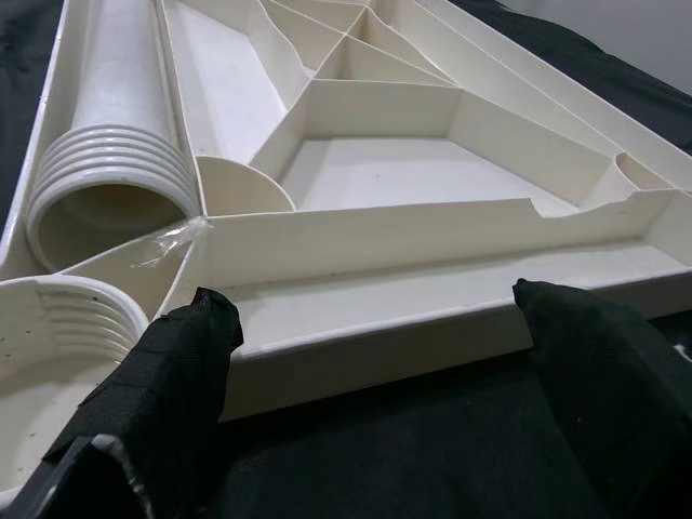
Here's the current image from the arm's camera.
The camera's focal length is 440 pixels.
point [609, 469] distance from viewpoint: 0.071 m.
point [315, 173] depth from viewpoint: 0.230 m.
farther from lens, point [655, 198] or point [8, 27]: Point [8, 27].
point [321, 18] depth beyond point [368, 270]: 0.181 m.
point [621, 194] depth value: 0.240 m.
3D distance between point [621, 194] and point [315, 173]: 0.164 m.
